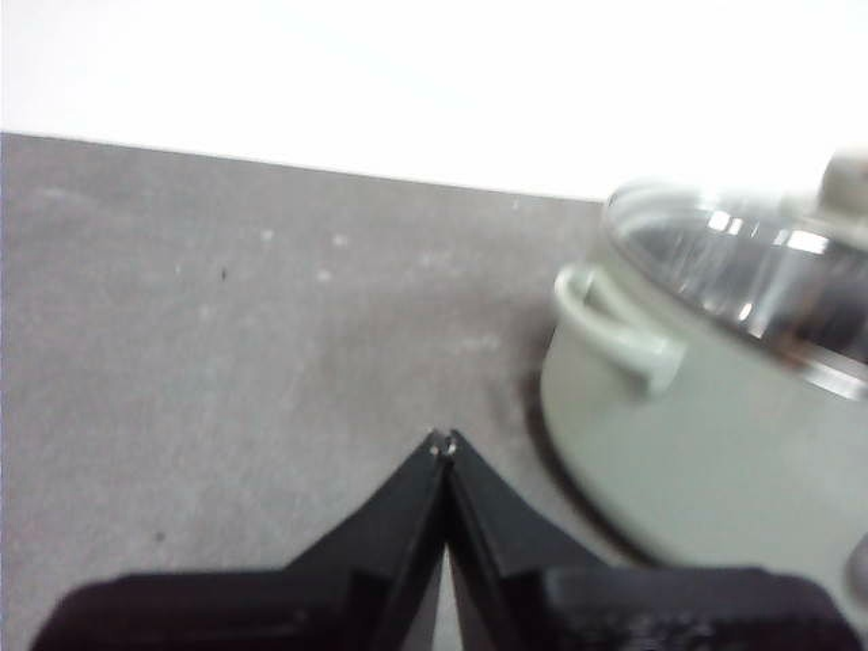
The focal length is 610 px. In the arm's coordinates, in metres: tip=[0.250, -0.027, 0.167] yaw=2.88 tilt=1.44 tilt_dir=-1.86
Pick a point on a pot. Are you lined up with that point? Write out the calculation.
Pot: at (707, 365)
Going straight down, the gripper lands: below the picture
Error right in the picture ≈ 0.116 m
Error up in the picture ≈ 0.112 m
Picture right, in the arm's axes = (cos(yaw), sin(yaw)) = (cos(2.88), sin(2.88)) = (-0.966, 0.259)
Picture up, in the arm's axes = (-sin(yaw), cos(yaw)) = (-0.259, -0.966)
Move = error right × picture right + error up × picture up = 0.116 × (-0.966, 0.259) + 0.112 × (-0.259, -0.966) = (-0.141, -0.078) m
Goal = tip + move = (0.250, -0.027) + (-0.141, -0.078) = (0.109, -0.105) m
Distance to move = √((-0.141)² + (-0.078)²) = 0.161 m
Lined up (within 0.02 m)? 0.161 ≥ 0.02, so no
